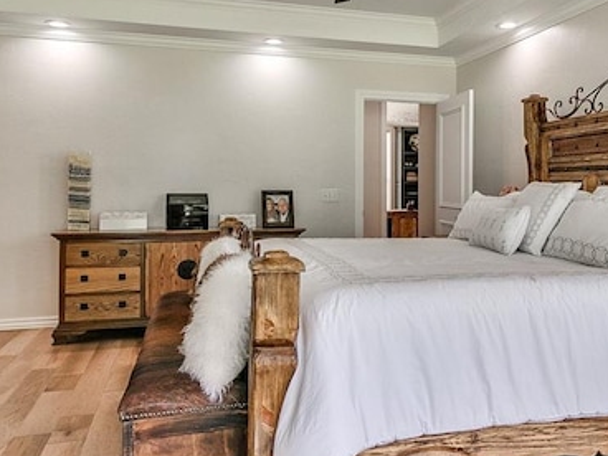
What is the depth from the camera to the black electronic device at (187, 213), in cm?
451.6
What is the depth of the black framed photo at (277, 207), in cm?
476.6
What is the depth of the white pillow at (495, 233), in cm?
288.5
